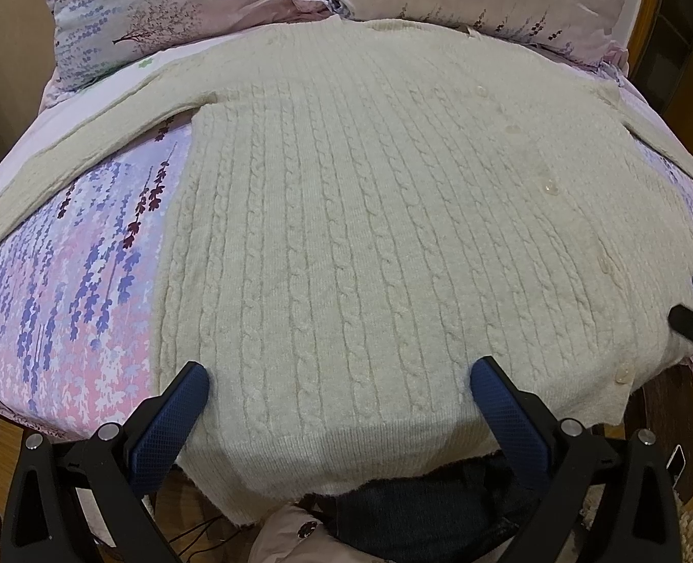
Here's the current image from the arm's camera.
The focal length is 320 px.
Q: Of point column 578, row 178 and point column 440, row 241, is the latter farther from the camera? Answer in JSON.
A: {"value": false}
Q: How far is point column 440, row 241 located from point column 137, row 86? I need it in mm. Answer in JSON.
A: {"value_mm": 339}
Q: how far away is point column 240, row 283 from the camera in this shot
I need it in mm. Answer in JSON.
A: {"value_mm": 122}
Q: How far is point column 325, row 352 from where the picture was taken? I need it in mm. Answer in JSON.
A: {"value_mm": 108}
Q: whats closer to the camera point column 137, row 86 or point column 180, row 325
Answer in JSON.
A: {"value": "point column 180, row 325"}
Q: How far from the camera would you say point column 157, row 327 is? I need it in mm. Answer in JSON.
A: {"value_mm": 113}
